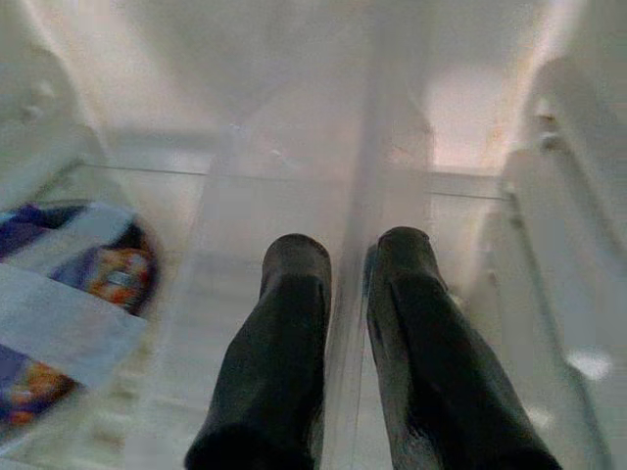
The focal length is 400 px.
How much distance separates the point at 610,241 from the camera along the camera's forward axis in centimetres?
15.0

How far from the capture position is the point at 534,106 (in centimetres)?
21.2

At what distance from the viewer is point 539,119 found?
0.701 feet

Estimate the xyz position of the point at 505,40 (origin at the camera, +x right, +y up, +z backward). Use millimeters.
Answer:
(94, 94, -192)

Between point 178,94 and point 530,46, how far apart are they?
206 mm

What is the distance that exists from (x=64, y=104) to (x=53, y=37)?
0.046 meters

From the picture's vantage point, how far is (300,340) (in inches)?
2.46

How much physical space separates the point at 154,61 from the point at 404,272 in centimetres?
22.9

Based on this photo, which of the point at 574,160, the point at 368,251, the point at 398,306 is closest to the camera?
the point at 398,306

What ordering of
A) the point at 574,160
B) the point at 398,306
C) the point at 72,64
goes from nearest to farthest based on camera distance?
the point at 398,306
the point at 574,160
the point at 72,64

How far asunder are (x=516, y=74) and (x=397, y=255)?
169mm

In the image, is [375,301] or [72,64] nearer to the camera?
[375,301]

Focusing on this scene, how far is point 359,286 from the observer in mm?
102

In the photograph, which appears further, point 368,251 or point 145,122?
point 145,122

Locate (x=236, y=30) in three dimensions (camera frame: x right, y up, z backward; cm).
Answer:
(-4.4, 11.4, -22.2)

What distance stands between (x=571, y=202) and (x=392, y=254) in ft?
0.454

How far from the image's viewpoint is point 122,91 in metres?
0.261

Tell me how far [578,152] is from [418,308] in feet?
0.516

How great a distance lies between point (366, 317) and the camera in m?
0.093

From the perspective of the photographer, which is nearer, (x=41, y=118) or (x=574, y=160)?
(x=574, y=160)

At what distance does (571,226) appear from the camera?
0.178 metres

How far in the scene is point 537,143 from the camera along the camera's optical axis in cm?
21.5

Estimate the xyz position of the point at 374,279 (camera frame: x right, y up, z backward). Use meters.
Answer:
(0.014, -0.011, -0.087)
